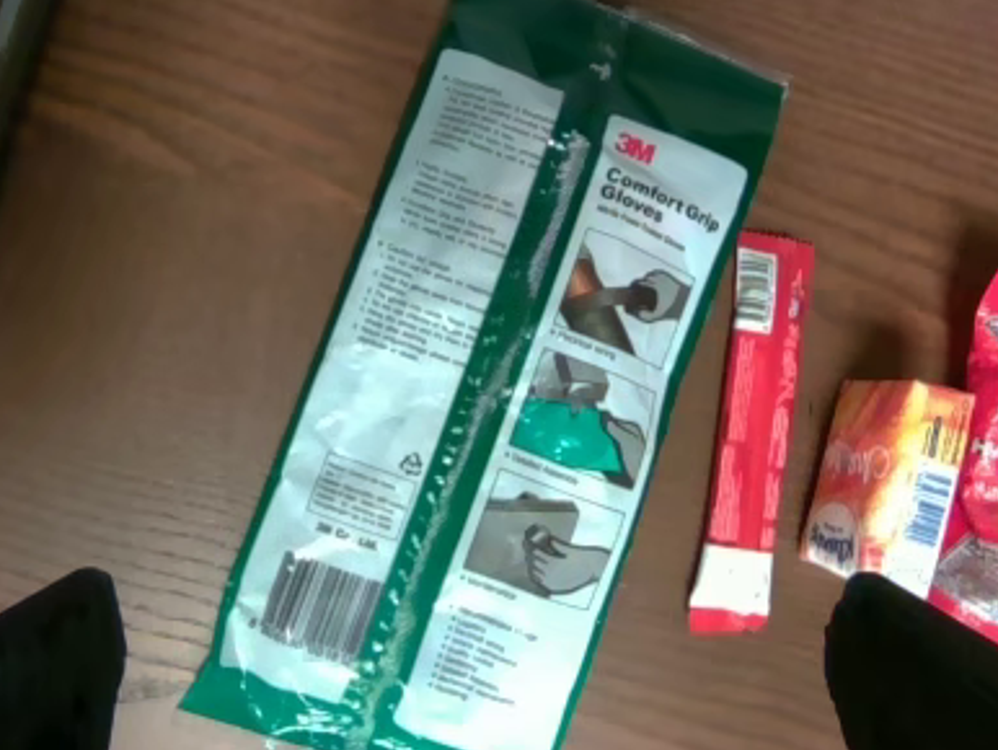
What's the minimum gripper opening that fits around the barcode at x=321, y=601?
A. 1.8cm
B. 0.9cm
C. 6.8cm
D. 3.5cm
D
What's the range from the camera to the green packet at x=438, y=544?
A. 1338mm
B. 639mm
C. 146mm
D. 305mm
D
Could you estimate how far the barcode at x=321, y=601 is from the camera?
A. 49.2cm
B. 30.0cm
B
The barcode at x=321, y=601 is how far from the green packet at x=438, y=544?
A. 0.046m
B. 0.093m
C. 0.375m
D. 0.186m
A
